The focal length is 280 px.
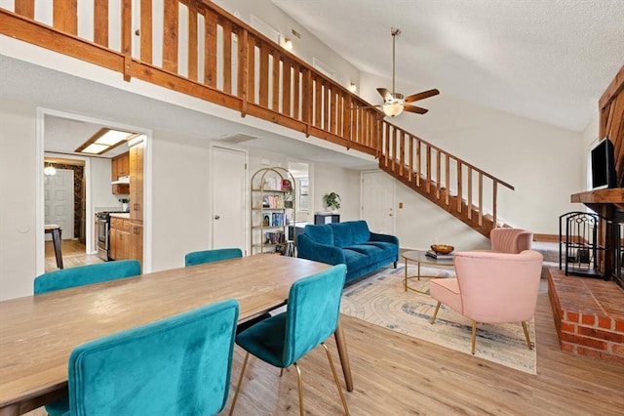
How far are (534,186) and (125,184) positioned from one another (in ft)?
29.4

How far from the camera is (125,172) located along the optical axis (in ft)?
19.5

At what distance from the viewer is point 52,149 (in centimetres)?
576

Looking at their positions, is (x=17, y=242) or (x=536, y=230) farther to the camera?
(x=536, y=230)

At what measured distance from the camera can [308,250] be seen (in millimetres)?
4086

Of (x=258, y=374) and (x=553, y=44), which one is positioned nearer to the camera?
(x=258, y=374)

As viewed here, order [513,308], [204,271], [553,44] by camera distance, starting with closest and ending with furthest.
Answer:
[204,271]
[513,308]
[553,44]

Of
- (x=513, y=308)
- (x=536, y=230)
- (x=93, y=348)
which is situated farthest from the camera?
(x=536, y=230)

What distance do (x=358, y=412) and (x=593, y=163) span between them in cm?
366

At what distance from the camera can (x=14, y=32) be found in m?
1.88

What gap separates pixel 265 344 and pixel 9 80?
9.55 ft

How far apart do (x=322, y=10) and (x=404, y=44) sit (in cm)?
154

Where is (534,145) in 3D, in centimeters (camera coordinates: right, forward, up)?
(457, 575, 129)

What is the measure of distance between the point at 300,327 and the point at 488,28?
351cm

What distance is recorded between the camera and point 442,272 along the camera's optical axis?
15.5ft

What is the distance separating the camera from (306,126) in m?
4.27

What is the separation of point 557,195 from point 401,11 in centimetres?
479

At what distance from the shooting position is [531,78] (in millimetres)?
3707

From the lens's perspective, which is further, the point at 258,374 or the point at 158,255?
the point at 158,255

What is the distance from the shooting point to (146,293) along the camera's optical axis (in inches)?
56.5

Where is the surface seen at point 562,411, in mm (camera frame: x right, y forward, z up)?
(1477, 1656, -1201)

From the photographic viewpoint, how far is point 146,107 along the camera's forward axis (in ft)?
9.52

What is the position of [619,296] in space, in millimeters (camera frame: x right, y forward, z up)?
(2872, 2617, -824)
